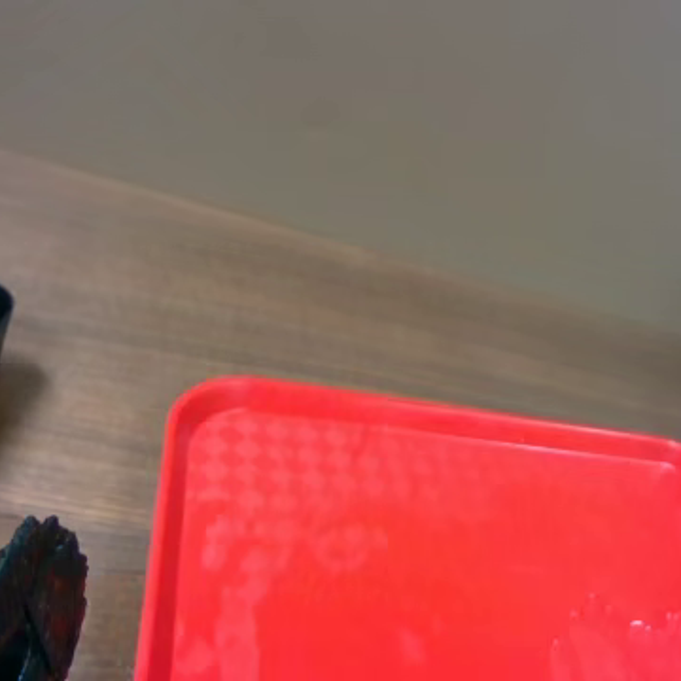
Distance from the fingertips to the tray located at (x=401, y=540): 231 mm.
